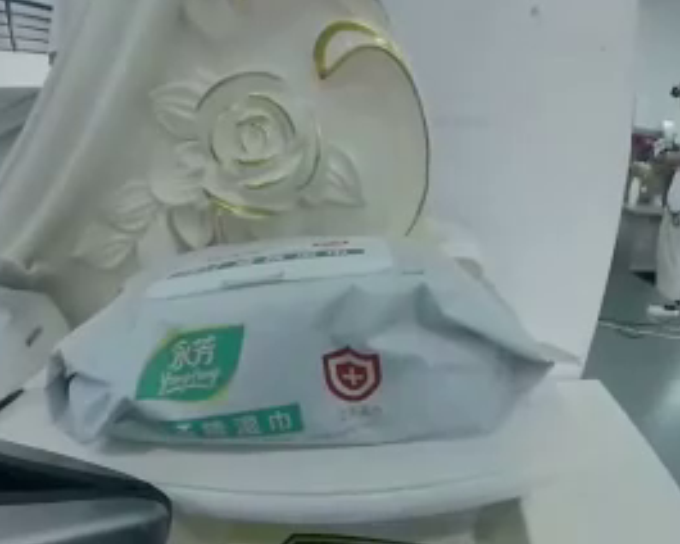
The point at [47, 514] is how far from the camera?
0.066 meters.
The point at [216, 193] to the point at [124, 98], how far?
0.071 meters.
What's the z-distance of the point at [216, 193] from the camera?
0.185 meters.
Check if the point at [352, 493] is closer to camera than the point at [365, 183].
Yes.
How far back from the lens is the point at [124, 98]?
0.183 meters.
Give the depth of the point at [519, 493] relative to the camera.
0.106 meters.
what is distance between the point at [352, 493] and the point at [519, 493]
0.056 meters.
